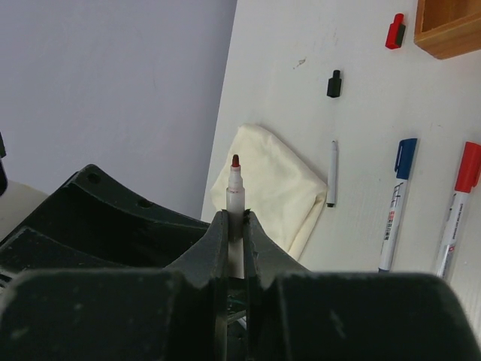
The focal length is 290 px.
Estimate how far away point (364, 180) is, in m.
0.332
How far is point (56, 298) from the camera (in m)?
0.033
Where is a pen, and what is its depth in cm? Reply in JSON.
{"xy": [406, 148], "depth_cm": 28.5}
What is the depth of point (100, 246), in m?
0.161
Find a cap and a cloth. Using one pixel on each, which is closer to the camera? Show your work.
Cap: pixel (470, 168), depth ≈ 23.9 cm
Cloth: pixel (284, 193), depth ≈ 42.5 cm
Compare the depths: 23.9 < 42.5
Answer: cap
